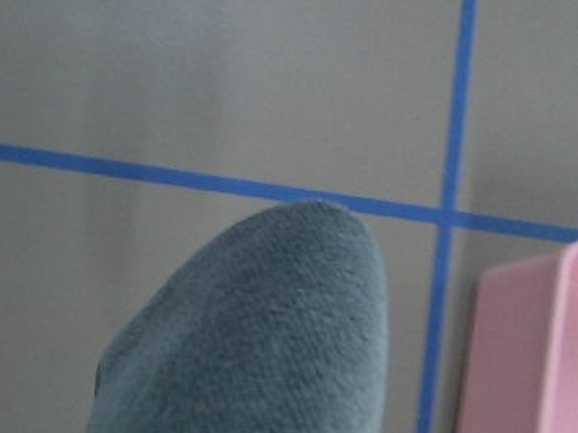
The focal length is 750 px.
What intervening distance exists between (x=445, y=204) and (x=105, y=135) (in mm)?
219

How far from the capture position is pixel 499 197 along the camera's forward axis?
503 mm

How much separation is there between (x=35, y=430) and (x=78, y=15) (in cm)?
25.0

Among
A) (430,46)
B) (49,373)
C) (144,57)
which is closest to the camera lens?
(49,373)

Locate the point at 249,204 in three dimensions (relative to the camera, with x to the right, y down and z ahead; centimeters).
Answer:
(-2.4, -0.8, 46.5)

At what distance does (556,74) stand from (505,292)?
0.530 feet

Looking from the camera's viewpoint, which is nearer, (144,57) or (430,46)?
(144,57)

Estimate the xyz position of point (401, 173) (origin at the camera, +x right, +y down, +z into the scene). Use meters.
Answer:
(0.070, -0.027, 0.489)

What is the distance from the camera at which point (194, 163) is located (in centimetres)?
45.9

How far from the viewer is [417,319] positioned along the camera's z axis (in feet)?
1.581

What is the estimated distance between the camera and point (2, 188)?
0.431 m

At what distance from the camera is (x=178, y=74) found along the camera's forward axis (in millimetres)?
462

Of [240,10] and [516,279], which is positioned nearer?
[516,279]

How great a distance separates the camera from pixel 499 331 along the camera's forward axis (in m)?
0.452

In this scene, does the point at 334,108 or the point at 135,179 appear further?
the point at 334,108

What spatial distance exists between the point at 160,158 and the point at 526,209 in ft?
0.781

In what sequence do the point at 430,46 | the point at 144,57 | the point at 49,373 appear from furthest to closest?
the point at 430,46, the point at 144,57, the point at 49,373

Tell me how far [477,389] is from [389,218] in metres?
0.114

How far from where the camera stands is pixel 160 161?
454 millimetres

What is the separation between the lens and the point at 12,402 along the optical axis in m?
0.421

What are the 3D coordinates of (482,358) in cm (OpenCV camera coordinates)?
(11.4, 8.5, 46.6)

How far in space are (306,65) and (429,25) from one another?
0.286 feet

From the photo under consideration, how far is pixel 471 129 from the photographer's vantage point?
50.3 cm
